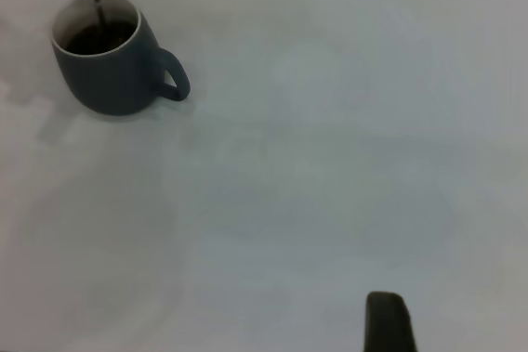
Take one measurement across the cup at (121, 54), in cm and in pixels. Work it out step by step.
Actual size ≈ 9.7 cm
Edge pixels: (72, 93), (151, 31)
Size in the image = √((151 − 72)² + (93 − 31)²) = 100 px
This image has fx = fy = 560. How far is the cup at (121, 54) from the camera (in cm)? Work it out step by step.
Depth = focal length × actual size ÷ size in the image = 560 × 9.7 ÷ 100 = 54.3 cm
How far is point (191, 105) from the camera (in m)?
0.57
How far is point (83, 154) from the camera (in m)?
0.54
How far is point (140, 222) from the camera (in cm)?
50.8
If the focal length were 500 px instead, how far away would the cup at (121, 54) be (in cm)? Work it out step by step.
Depth = focal length × actual size ÷ size in the image = 500 × 9.7 ÷ 100 = 48.5 cm
